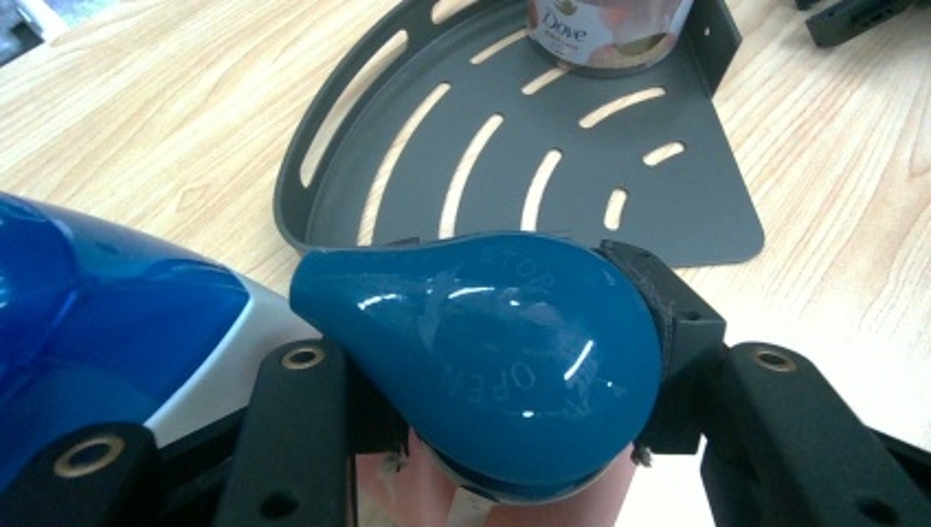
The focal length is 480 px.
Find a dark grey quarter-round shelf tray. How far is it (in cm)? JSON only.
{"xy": [457, 185], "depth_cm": 25.0}
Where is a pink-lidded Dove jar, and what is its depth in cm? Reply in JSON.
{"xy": [607, 38], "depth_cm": 25.4}
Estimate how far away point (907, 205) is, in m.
0.231
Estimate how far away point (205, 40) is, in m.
0.315
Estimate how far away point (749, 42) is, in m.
0.287
